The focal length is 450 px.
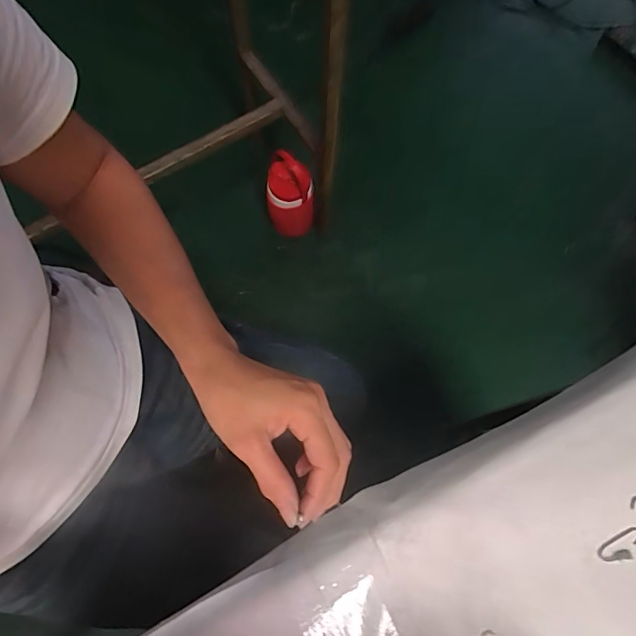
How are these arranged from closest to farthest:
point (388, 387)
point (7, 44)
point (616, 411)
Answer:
1. point (7, 44)
2. point (616, 411)
3. point (388, 387)

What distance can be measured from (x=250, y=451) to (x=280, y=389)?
42 millimetres

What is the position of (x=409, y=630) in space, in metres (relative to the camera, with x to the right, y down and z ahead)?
(0.073, 0.250, 0.351)

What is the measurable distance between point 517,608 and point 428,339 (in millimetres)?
942

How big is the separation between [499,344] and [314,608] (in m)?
1.005

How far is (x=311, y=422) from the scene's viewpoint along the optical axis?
10.71 inches

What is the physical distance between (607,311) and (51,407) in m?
1.334

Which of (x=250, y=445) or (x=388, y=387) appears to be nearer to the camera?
(x=250, y=445)

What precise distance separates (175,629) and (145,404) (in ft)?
0.639

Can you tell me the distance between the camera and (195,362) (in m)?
0.293

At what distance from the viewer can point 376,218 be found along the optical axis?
1.304 meters

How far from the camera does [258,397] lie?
0.890 ft

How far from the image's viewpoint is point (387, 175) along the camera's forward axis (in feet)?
6.143

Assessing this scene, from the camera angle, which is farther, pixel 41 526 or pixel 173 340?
pixel 41 526

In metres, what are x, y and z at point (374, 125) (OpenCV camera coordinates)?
(0.191, -0.660, 1.615)

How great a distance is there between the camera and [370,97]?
1.474m

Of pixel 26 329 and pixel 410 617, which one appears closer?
pixel 26 329

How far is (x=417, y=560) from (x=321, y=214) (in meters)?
1.080

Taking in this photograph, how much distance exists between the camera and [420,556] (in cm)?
36.4

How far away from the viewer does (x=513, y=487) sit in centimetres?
37.1

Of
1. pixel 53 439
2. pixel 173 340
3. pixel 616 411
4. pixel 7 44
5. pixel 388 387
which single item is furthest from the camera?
pixel 388 387

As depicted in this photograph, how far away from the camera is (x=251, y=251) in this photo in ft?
4.477

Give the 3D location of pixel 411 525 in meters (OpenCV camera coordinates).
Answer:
(0.077, 0.172, 0.368)
